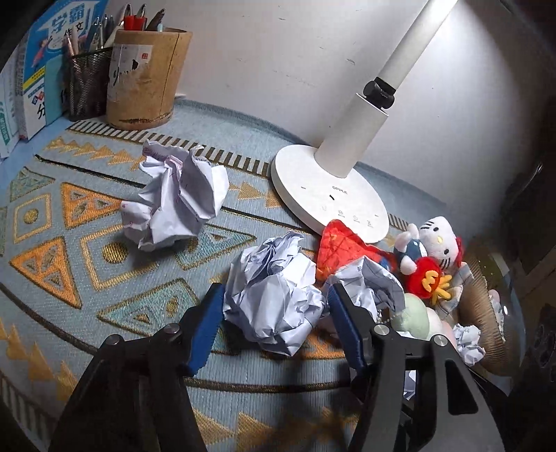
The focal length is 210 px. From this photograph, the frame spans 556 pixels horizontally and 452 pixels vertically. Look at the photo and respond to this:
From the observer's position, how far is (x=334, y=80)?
0.739ft

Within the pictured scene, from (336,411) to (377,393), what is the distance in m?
0.091

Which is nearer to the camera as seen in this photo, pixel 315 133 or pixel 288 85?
pixel 288 85

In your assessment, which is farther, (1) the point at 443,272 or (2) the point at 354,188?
(2) the point at 354,188

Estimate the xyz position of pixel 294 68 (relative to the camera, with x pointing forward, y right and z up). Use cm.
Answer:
(21.6, 2.4, 21.2)

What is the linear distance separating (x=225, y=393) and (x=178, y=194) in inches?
4.41

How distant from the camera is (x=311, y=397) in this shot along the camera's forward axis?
10.4 centimetres

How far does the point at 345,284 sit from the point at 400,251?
0.091 meters

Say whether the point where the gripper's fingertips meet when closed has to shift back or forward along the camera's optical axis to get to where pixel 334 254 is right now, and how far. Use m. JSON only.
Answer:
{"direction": "forward", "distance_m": 0.031}

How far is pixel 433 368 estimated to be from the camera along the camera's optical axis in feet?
0.163

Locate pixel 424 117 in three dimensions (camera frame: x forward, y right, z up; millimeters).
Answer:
(243, 237, 183)

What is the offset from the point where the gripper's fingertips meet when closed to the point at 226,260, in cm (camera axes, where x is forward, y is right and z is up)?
(1.4, -3.4, 1.5)

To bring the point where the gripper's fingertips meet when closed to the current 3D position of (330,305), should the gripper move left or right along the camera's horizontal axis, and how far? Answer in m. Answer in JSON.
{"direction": "right", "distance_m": 0.031}

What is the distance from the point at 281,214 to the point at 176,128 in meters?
0.169

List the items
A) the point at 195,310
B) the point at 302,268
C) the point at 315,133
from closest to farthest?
the point at 195,310, the point at 302,268, the point at 315,133

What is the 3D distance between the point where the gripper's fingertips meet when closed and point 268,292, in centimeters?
3.4

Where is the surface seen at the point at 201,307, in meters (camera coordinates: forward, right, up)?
(0.090, -0.034, -0.035)

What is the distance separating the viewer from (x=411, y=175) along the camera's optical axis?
328 millimetres

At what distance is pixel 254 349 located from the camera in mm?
113

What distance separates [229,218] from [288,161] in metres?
0.102

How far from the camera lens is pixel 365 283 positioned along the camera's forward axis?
0.429ft

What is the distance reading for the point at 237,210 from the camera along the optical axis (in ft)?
0.576

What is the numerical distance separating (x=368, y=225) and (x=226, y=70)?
0.869ft

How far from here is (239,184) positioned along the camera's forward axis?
19.7 centimetres

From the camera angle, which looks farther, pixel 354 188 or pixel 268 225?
pixel 354 188

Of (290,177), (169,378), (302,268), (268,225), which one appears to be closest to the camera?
(169,378)

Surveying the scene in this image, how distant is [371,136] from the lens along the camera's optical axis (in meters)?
0.210
